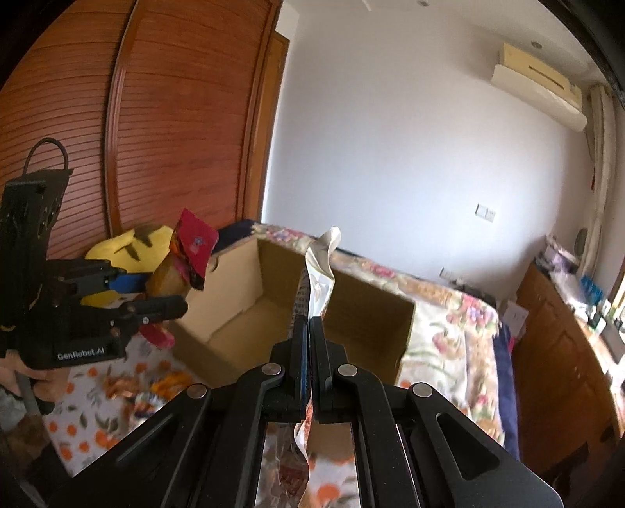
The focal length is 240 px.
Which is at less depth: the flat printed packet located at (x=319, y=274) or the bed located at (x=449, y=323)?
For the flat printed packet located at (x=319, y=274) versus the bed located at (x=449, y=323), closer to the camera is the flat printed packet.
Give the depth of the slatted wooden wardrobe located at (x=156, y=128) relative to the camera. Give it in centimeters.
Seen from the camera, the slatted wooden wardrobe located at (x=156, y=128) lies at a depth of 63.8 centimeters.
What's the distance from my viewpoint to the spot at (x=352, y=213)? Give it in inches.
Seen from the camera, the spot at (x=352, y=213) lies at a depth of 79.2 inches.
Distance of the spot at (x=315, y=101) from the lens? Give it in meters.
Along the camera's viewing axis, the spot at (x=315, y=101) is 1.764 meters out.
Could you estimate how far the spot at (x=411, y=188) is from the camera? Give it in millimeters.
The spot at (x=411, y=188) has a depth from the camera of 1702 millimeters.
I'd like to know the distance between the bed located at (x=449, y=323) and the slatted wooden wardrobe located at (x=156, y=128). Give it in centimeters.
The direct distance between the bed located at (x=449, y=323) and the slatted wooden wardrobe located at (x=156, y=128) works out to 141.8 centimeters.
